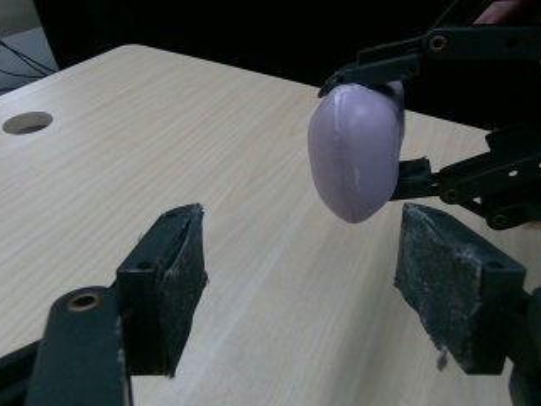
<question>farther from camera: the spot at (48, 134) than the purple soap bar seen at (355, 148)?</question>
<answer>yes</answer>
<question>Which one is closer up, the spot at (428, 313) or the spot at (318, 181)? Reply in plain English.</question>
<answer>Looking at the spot at (428, 313) and the spot at (318, 181), the camera sits closer to the spot at (428, 313).</answer>
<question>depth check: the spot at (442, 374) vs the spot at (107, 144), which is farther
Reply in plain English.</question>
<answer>From the camera's viewpoint, the farther of the spot at (442, 374) and the spot at (107, 144) is the spot at (107, 144).</answer>
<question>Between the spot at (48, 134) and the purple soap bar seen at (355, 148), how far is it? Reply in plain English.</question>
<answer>In the real scene, the purple soap bar seen at (355, 148) and the spot at (48, 134) are separated by 38.6 cm, point to point.</answer>
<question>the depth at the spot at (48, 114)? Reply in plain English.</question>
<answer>The range from the camera to the spot at (48, 114) is 43.0 cm.</answer>
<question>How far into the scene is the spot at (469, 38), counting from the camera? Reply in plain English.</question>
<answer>As far as I can tell, the spot at (469, 38) is 12.7 cm from the camera.</answer>
